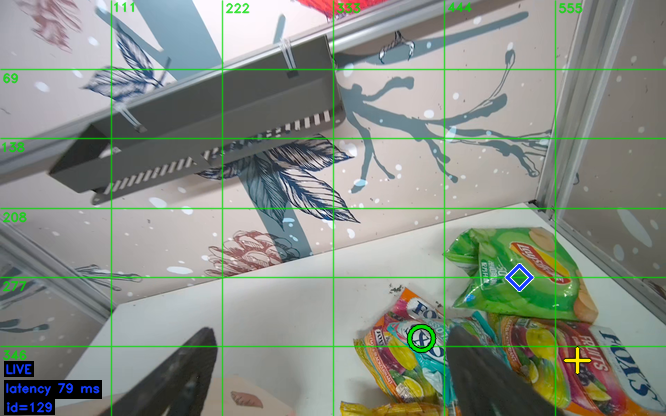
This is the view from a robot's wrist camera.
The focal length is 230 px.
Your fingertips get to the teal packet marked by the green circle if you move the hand 120 mm to the right, 197 mm down and 136 mm forward.
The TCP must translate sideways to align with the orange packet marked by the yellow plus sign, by 286 mm to the right.
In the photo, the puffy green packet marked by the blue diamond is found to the right of the gripper.
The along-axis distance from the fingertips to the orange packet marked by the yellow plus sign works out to 100 mm.
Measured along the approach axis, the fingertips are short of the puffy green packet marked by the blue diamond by 185 mm.
